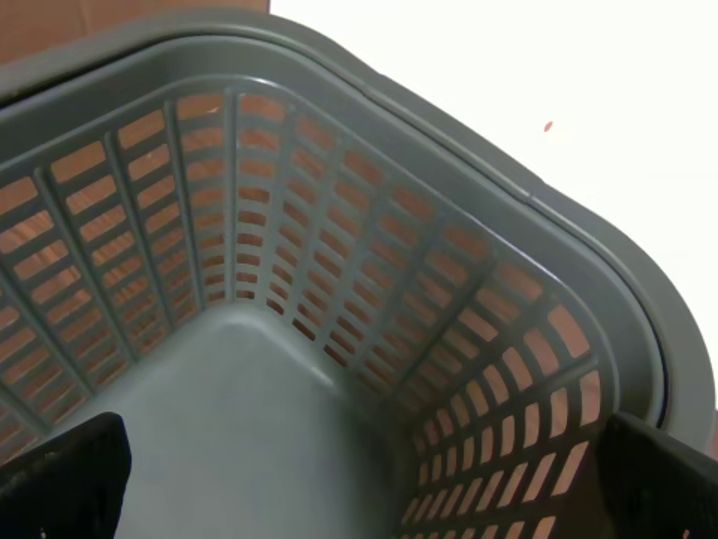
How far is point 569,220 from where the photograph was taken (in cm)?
18.5

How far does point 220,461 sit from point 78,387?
108 millimetres

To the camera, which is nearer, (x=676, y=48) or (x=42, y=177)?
(x=42, y=177)

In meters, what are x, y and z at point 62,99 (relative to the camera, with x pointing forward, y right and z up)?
(0.181, -0.112, 0.064)

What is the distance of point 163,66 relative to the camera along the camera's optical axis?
0.208m

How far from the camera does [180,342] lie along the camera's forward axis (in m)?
0.378

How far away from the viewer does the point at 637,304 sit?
0.567 ft

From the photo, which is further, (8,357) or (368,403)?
(368,403)

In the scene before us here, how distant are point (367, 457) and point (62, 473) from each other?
31.5 cm

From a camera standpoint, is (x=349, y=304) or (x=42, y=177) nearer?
(x=42, y=177)

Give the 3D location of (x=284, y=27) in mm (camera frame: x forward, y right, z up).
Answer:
(212, -32, 106)

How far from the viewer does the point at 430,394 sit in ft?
1.030

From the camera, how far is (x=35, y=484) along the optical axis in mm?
70

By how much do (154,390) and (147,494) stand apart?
7.2 cm

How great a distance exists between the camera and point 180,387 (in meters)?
0.365

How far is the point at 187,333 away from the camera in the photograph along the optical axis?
382 mm

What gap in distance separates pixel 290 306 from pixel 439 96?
0.960ft

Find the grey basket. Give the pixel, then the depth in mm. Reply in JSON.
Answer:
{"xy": [476, 195], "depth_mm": 204}
